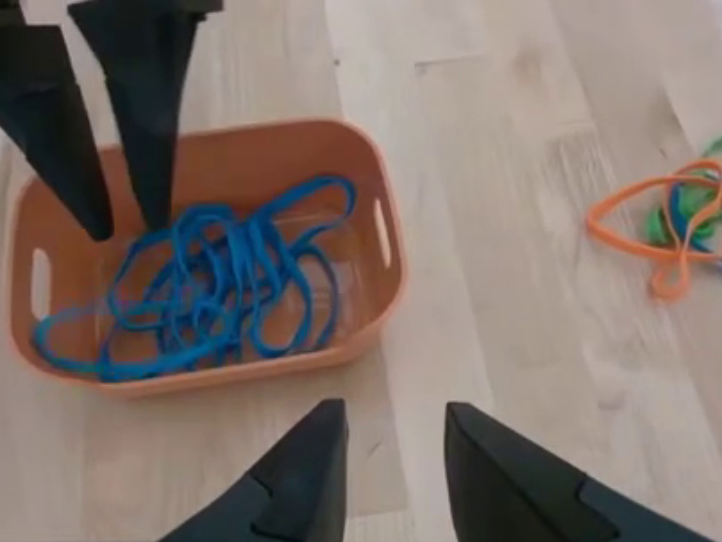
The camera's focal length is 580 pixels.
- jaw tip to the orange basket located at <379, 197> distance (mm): 161
